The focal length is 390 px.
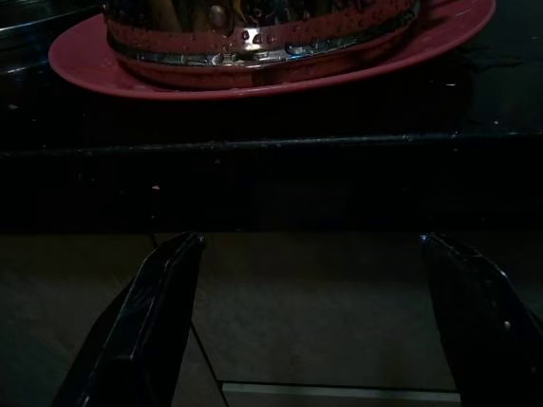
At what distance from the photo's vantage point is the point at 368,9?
15.7 cm

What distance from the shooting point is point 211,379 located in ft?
1.085

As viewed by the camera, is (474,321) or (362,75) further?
(362,75)

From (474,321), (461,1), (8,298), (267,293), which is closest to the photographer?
(474,321)

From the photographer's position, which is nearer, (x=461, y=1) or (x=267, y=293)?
(x=461, y=1)

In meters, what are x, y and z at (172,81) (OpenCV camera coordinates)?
(-0.044, -0.054, 0.172)

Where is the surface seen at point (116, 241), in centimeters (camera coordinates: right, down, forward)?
(-8.9, 2.2, 22.5)

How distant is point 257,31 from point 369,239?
0.371ft

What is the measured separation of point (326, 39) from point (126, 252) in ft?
0.532

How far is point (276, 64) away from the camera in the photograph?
0.155 meters

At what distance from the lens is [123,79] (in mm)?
185

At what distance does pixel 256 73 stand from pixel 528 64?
0.121 meters

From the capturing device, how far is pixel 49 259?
24.6 centimetres

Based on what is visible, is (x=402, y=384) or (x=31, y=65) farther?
(x=402, y=384)

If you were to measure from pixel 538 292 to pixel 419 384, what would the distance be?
12.7 cm

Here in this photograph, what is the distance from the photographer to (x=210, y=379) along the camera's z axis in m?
0.331

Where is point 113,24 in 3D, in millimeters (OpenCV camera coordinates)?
(-72, -82, 179)

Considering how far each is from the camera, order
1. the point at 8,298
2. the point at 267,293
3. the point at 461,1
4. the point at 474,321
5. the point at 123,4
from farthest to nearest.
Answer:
the point at 8,298, the point at 267,293, the point at 461,1, the point at 123,4, the point at 474,321

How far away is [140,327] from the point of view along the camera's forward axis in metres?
0.071

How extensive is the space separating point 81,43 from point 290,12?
4.99 inches

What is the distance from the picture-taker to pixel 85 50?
0.205 meters

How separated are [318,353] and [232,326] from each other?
0.066 m

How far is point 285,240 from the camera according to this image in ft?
0.681
